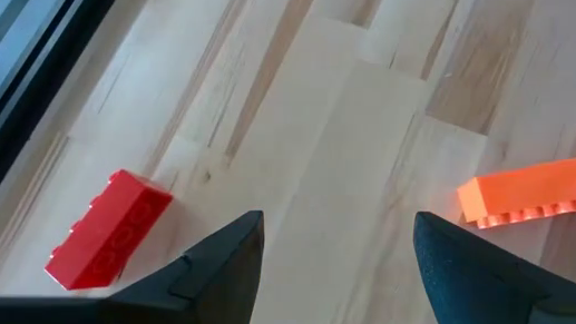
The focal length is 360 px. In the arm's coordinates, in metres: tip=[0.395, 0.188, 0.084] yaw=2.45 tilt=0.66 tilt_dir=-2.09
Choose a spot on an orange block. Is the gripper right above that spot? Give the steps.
Orange block: pixel (548, 189)
Spot straight below the gripper: (354, 252)
Gap right in the picture ≈ 0.091 m
Gap up in the picture ≈ 0.025 m
Picture right, in the arm's axes = (cos(yaw), sin(yaw)) = (cos(2.45), sin(2.45)) = (-0.770, 0.638)
Picture up, in the arm's axes = (-sin(yaw), cos(yaw)) = (-0.638, -0.770)
Move = gap right * picture right + gap up * picture up = 0.091 * (-0.770, 0.638) + 0.025 * (-0.638, -0.770) = (-0.086, 0.039) m
Goal = tip + move = (0.395, 0.188) + (-0.086, 0.039) = (0.309, 0.227) m
Length of the move = sqrt((-0.086)^2 + 0.039^2) = 0.094 m
Lined up (within 0.02 m)? 0.094 >= 0.02, so no
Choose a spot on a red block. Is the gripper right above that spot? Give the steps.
Red block: pixel (88, 262)
Spot straight below the gripper: (354, 252)
Gap right in the picture ≈ -0.134 m
Gap up in the picture ≈ -0.007 m
Picture right, in the arm's axes = (cos(yaw), sin(yaw)) = (cos(2.45), sin(2.45)) = (-0.770, 0.638)
Picture up, in the arm's axes = (-sin(yaw), cos(yaw)) = (-0.638, -0.770)
Move = gap right * picture right + gap up * picture up = -0.134 * (-0.770, 0.638) + (-0.007) * (-0.638, -0.770) = (0.108, -0.080) m
Goal = tip + move = (0.395, 0.188) + (0.108, -0.080) = (0.503, 0.108) m
Length of the move = sqrt(0.108^2 + (-0.080)^2) = 0.134 m
Lined up (within 0.02 m)? 0.134 >= 0.02, so no
